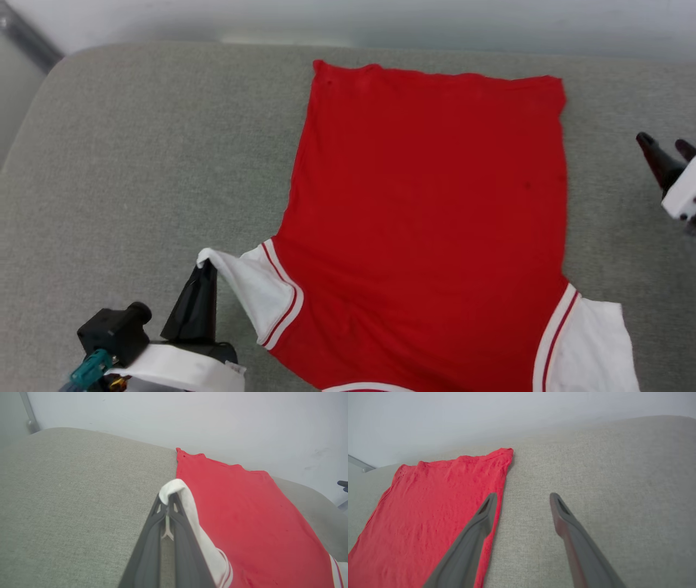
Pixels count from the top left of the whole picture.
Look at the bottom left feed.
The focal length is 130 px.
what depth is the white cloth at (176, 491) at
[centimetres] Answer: 8.9 cm
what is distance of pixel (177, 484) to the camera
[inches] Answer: 3.5 in
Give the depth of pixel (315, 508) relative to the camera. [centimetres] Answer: 39.3 cm
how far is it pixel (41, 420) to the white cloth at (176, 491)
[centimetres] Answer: 89.4 cm
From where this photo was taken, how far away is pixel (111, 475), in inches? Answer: 10.9 in
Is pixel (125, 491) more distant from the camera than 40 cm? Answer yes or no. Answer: no
